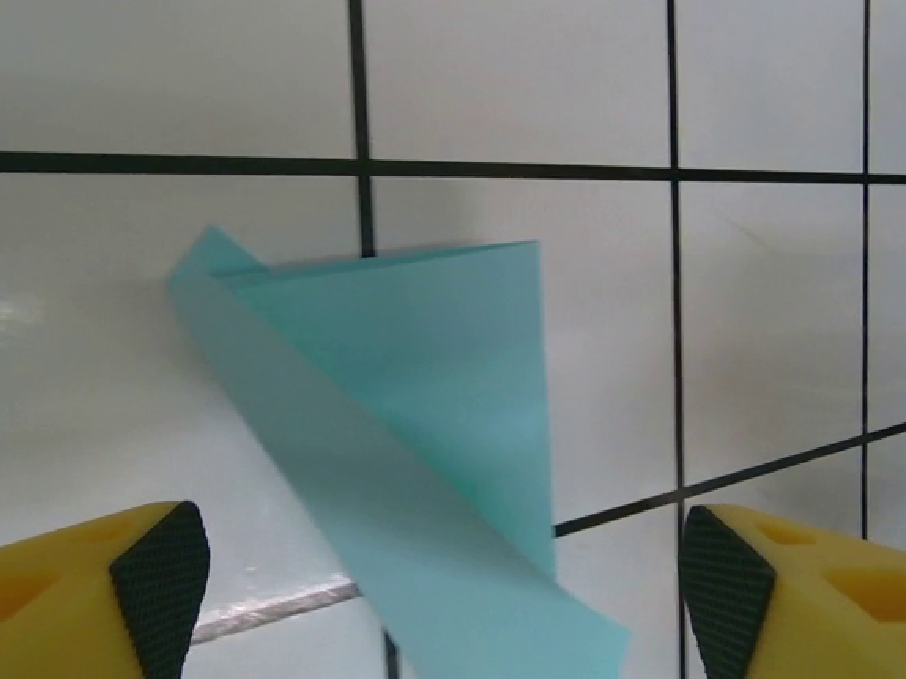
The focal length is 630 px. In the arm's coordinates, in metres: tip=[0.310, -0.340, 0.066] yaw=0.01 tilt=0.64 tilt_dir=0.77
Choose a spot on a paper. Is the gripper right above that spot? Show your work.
Paper: at (383, 378)
Where the gripper would land: (327, 446)
Error right in the image ~ 0.014 m
Error up in the image ~ 0.015 m
Image right, in the arm's axes = (cos(yaw), sin(yaw)) = (cos(0.01), sin(0.01)) = (1.000, 0.010)
Image up, in the arm's axes = (-sin(yaw), cos(yaw)) = (-0.010, 1.000)
Move = error right * image right + error up * image up = 0.014 * (1.000, 0.010) + 0.015 * (-0.010, 1.000) = (0.014, 0.015) m
Goal = tip + move = (0.310, -0.340) + (0.014, 0.015) = (0.324, -0.325) m
Distance to move = sqrt(0.014**2 + 0.015**2) = 0.021 m
Lined up (within 0.02 m)? 0.021 >= 0.02, so no
